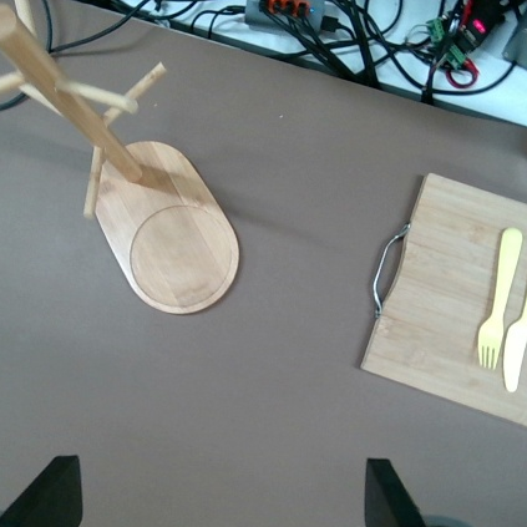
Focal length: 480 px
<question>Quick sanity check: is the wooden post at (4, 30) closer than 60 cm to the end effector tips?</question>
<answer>yep</answer>
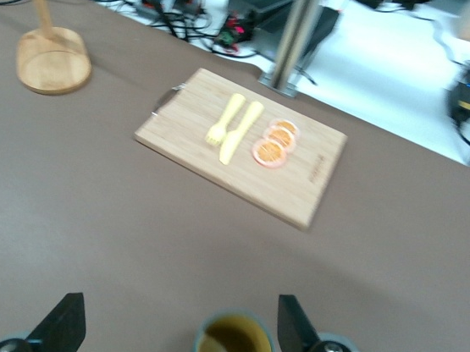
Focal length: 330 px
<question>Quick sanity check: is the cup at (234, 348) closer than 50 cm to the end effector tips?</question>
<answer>yep</answer>
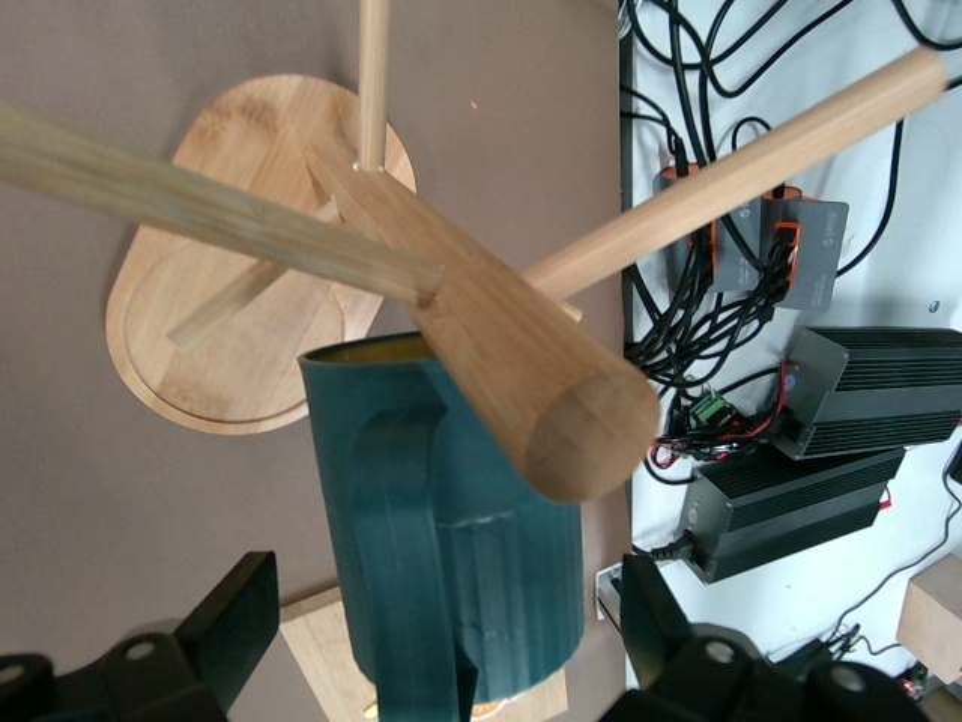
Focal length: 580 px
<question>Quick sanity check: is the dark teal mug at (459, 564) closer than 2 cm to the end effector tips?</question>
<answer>nope</answer>
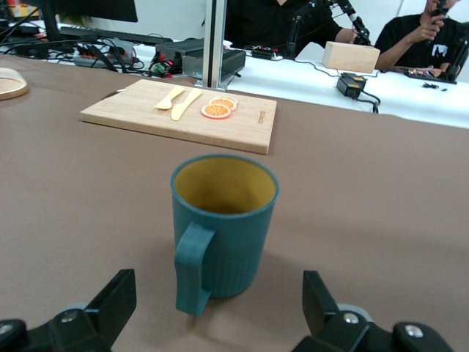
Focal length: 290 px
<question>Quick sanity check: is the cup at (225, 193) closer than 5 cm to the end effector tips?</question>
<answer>nope</answer>
